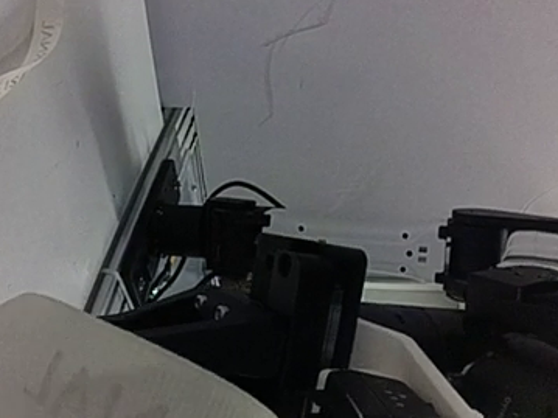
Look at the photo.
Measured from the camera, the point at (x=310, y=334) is 175 millimeters away.
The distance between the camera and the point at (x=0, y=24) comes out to 310 millimeters.
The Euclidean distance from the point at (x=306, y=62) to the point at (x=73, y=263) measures 388 millimeters.
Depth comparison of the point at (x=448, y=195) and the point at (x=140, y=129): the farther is the point at (x=448, y=195).
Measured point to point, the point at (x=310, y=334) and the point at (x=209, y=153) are 624 millimeters apart.
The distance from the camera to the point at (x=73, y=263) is 454 millimeters.
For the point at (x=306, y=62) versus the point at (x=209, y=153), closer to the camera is the point at (x=306, y=62).
